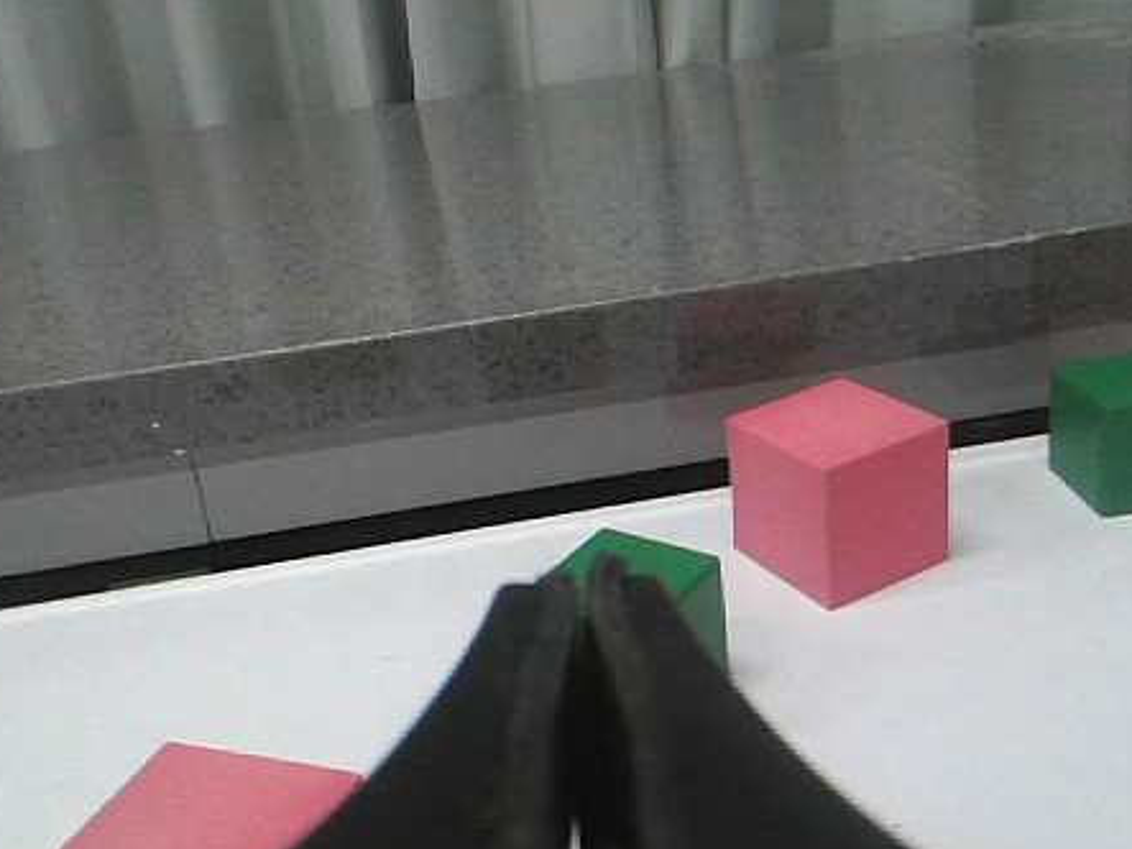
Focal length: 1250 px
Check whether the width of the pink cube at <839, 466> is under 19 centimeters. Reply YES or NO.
YES
